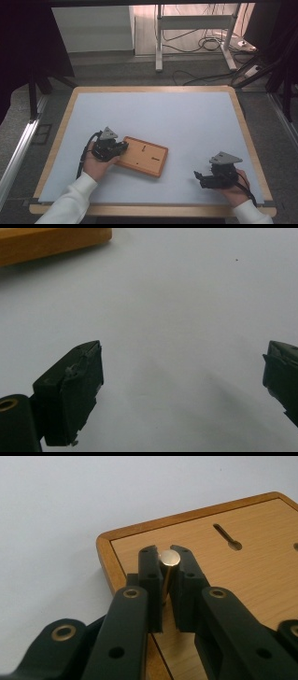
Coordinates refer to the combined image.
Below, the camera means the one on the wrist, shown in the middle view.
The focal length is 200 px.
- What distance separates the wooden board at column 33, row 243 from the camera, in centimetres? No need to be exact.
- 16 centimetres
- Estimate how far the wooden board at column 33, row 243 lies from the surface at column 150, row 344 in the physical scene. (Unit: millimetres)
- 115 millimetres
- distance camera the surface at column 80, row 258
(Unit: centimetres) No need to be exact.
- 18 centimetres
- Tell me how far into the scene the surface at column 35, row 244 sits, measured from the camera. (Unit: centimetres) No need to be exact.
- 16 centimetres
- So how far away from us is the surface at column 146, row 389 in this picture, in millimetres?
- 122 millimetres
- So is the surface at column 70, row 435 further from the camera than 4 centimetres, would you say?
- yes
